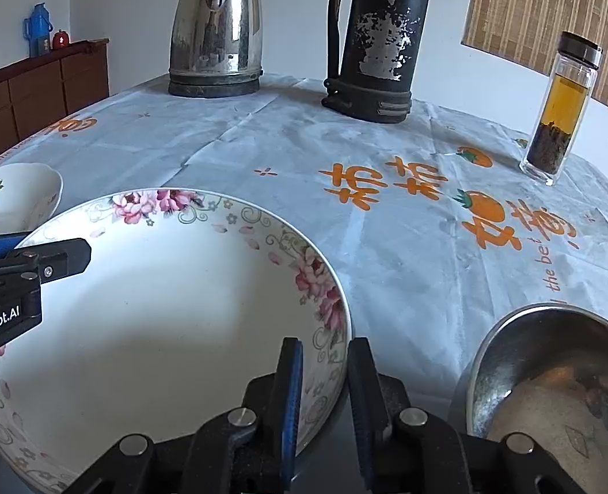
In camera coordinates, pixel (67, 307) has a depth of 15.9 cm.
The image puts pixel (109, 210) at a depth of 18.5 cm.
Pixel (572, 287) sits 23.2 cm from the camera.
